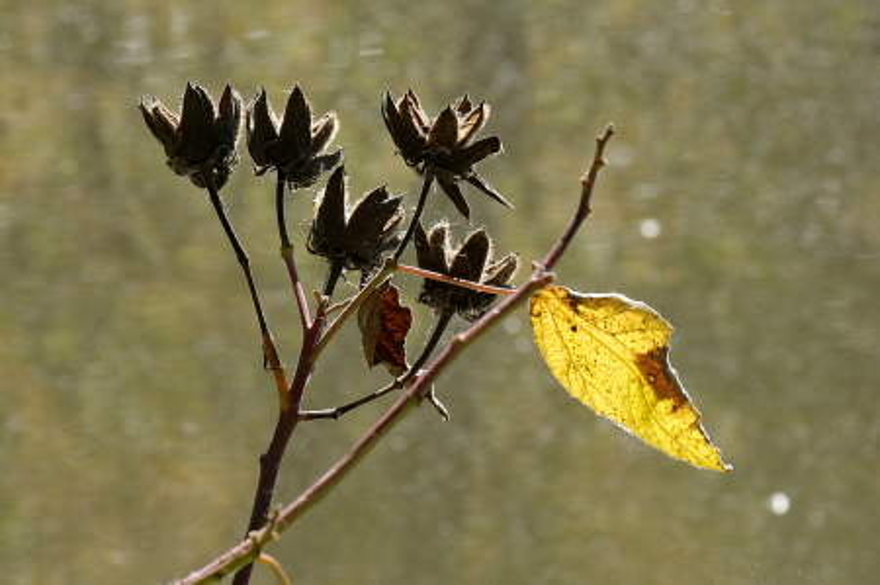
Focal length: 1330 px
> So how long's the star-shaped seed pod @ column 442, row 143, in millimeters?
My estimate is 34 mm.
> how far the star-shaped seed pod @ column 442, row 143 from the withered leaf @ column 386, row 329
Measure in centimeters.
~4.5 cm
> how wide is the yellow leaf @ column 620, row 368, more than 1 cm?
yes
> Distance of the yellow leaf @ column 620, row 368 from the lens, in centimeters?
I'd estimate 27.1 cm.
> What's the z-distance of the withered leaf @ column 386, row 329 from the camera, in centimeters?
Depth: 29.1 cm.
